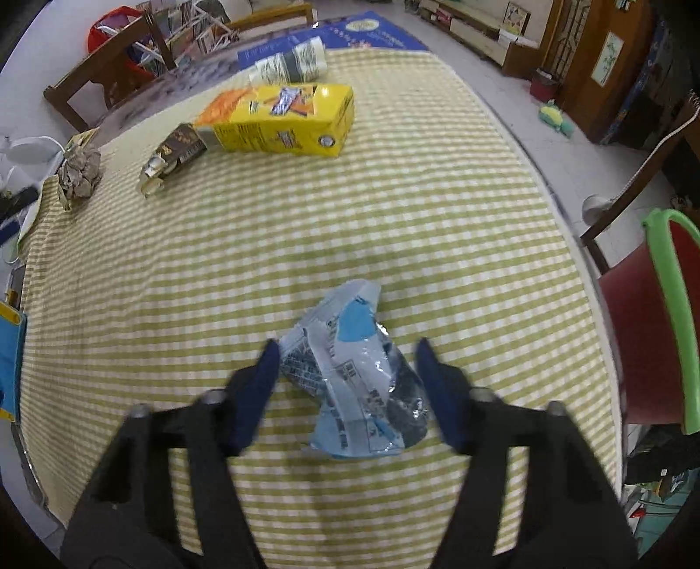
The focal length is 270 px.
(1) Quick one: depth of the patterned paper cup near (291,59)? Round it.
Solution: 8 in.
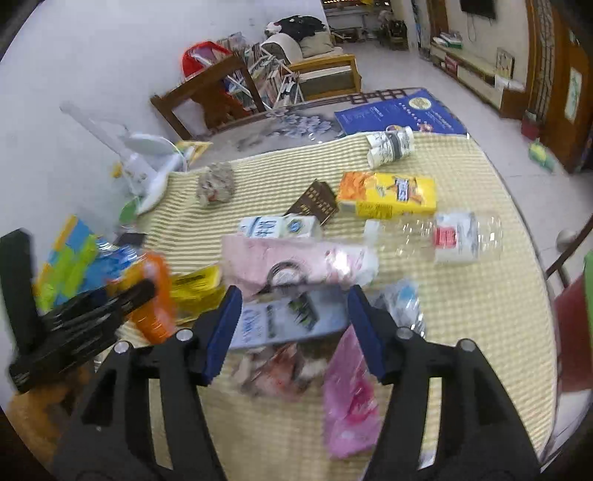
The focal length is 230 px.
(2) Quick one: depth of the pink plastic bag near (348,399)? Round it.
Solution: 6 in.
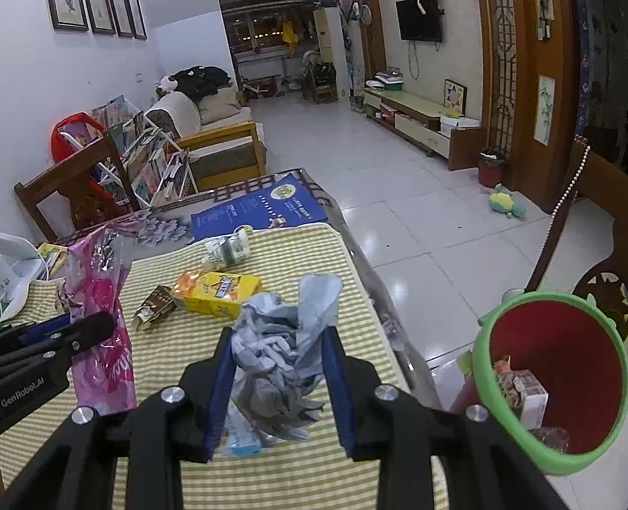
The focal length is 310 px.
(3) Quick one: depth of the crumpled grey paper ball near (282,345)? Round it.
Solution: 5 in.
